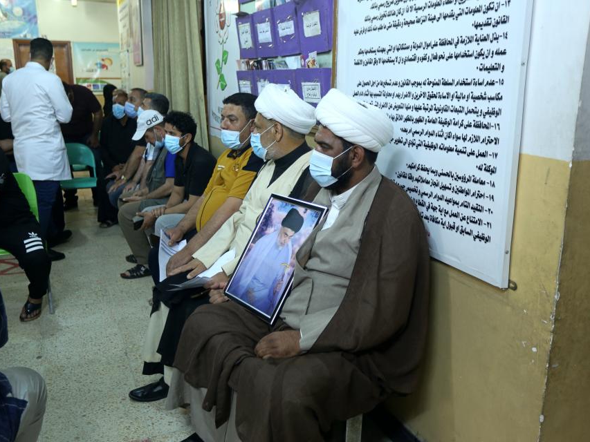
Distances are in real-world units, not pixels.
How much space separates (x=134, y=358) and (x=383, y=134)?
71.2 inches

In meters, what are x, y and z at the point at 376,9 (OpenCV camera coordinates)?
(0.32, -0.82, 2.06)

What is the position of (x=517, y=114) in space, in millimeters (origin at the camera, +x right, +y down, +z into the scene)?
(604, -291, 1442)

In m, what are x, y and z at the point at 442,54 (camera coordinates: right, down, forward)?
(0.48, -0.54, 1.72)

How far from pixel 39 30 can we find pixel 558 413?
11394mm

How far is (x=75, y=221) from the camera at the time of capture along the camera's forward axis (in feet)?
18.5

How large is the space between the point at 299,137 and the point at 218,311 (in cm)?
91

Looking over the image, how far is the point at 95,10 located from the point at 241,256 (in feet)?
33.9

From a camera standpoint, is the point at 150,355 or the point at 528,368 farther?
the point at 150,355

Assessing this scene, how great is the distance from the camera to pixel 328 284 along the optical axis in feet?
6.04

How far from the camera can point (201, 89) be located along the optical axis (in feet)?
14.7

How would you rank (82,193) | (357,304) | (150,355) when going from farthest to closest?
1. (82,193)
2. (150,355)
3. (357,304)

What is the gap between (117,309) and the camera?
3.42m

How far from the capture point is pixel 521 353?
5.01ft

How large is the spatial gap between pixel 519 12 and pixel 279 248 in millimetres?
1125

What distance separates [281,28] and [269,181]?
3.52ft

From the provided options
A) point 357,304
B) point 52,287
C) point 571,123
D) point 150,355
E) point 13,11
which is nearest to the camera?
point 571,123

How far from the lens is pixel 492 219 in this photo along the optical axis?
1.56m

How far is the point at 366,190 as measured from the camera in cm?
187

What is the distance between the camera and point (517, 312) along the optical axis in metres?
1.53

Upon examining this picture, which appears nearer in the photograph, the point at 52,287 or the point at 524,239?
the point at 524,239

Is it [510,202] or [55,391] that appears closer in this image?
[510,202]

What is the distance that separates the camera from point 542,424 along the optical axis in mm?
1476
